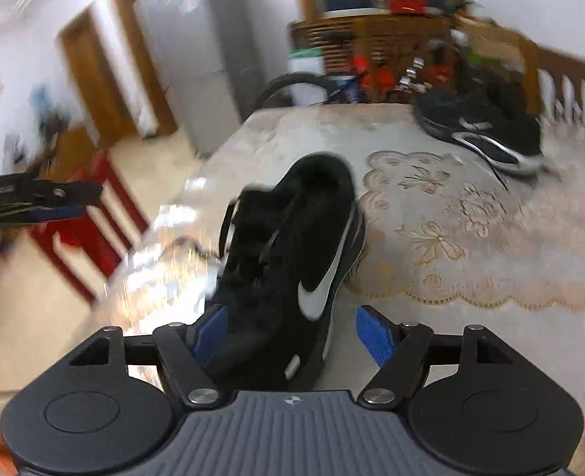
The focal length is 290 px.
Input: If I'm looking through this camera, how far away is the surface at (428, 80)? Give it in feet.
Output: 4.0
Input: Tell me how far into the scene the surface at (299, 65) sits, measured from the camera. Give it in feet.
Output: 5.5
Input: How much greater is the camera distance to the surface at (89, 17) than to the surface at (142, 223)? Give it in feet.
Output: 3.5
Input: Need depth of the surface at (485, 23) from the camera. Give it in feet.
Output: 4.4
